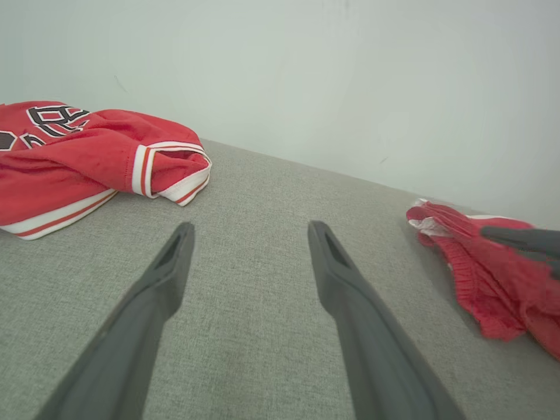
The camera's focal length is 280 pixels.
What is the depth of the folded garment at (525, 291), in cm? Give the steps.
True size: about 7.0 cm
Opposite edges: (481, 331), (550, 269)
Size in the image = sqrt((550 - 481)^2 + (331 - 269)^2) = 93 px
Depth = focal length * true size / size in the image = 280 * 7.0 / 93 = 21.1 cm
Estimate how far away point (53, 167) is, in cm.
21.7
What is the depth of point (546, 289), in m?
0.208
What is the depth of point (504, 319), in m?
0.222
